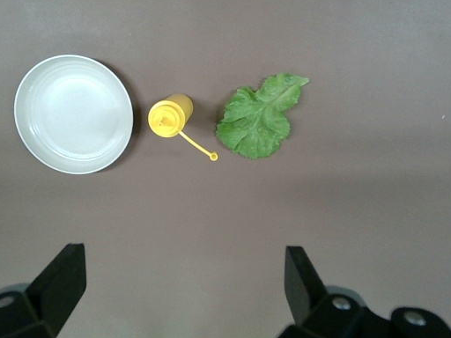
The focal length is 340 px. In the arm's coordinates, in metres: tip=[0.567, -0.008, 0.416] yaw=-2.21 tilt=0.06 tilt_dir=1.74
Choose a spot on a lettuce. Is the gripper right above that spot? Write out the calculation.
Lettuce: pixel (261, 118)
Going straight down, the gripper lands at: (213, 124)
Error right in the image ≈ 0.080 m
Error up in the image ≈ 0.011 m
Image right, in the arm's axes = (cos(yaw), sin(yaw)) = (cos(-2.21), sin(-2.21)) = (-0.597, -0.803)
Image up, in the arm's axes = (-sin(yaw), cos(yaw)) = (0.803, -0.597)
Move = error right * image right + error up * image up = 0.080 * (-0.597, -0.803) + 0.011 * (0.803, -0.597) = (-0.039, -0.071) m
Goal = tip + move = (0.567, -0.008) + (-0.039, -0.071) = (0.528, -0.079) m
Distance to move = sqrt((-0.039)^2 + (-0.071)^2) = 0.081 m
Lined up (within 0.02 m)? 0.081 >= 0.02, so no
